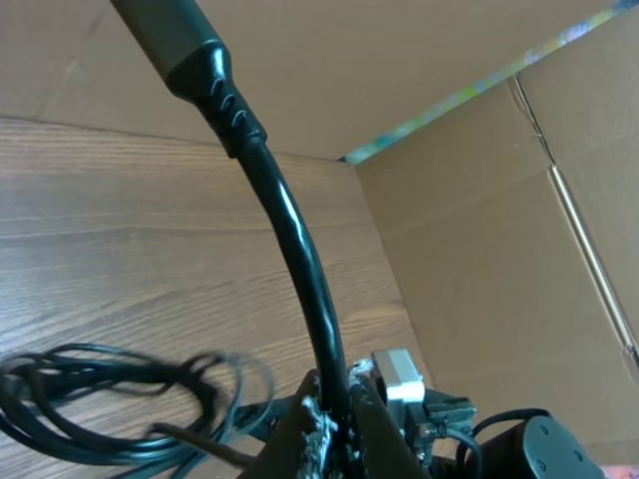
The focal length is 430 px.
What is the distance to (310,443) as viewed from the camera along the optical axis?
0.06 meters

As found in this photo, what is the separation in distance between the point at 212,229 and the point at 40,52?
1.110 ft

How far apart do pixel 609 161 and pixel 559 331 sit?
0.36 metres

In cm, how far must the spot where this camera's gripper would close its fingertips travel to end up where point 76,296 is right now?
54.6

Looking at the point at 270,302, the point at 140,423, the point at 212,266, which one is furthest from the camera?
the point at 270,302

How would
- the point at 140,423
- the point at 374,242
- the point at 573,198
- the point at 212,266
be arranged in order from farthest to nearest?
the point at 374,242, the point at 573,198, the point at 212,266, the point at 140,423

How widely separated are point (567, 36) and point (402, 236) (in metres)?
0.55

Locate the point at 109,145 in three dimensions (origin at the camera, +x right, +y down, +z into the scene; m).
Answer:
(-0.310, -0.139, 0.658)

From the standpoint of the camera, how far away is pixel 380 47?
0.68 m

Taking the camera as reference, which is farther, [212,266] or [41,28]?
[212,266]

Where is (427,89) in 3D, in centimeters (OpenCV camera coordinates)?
(22.1, -30.5, 86.9)

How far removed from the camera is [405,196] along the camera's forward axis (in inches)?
42.45

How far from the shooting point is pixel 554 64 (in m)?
0.85

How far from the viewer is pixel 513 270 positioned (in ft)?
3.04

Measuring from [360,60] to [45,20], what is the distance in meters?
0.42

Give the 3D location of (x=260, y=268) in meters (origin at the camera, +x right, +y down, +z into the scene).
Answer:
(-0.105, 0.051, 0.786)

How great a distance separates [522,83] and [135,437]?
36.85 inches

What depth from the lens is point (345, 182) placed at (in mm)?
1104

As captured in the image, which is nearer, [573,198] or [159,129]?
[159,129]

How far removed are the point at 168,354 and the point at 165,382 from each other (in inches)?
1.46

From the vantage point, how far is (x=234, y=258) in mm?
750

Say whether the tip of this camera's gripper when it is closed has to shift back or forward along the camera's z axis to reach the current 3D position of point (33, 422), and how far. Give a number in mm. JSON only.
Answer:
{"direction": "forward", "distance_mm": 357}

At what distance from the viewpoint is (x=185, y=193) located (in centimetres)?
72.7

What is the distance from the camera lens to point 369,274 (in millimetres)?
1025

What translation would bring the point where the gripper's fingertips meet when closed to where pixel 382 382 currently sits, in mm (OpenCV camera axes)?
(33, 52, 163)

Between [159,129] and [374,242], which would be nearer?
[159,129]

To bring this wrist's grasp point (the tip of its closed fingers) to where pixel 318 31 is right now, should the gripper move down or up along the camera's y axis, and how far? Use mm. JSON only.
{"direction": "up", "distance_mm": 322}
